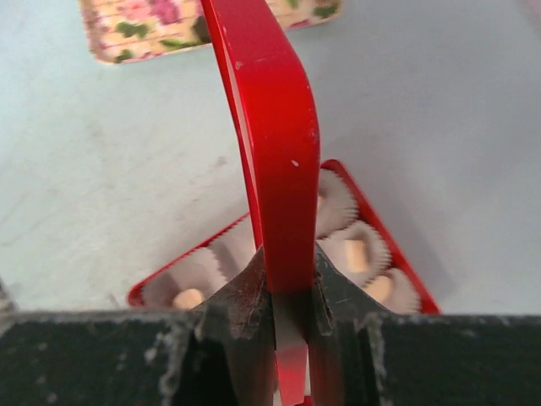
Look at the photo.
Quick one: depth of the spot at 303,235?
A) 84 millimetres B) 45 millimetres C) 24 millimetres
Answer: A
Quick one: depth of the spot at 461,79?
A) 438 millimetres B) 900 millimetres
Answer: A
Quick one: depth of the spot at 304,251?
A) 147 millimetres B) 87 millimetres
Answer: B
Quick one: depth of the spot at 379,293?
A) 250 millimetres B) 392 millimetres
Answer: B
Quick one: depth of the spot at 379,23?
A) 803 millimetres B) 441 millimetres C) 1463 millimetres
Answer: B
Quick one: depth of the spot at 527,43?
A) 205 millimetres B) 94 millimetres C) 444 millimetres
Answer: C
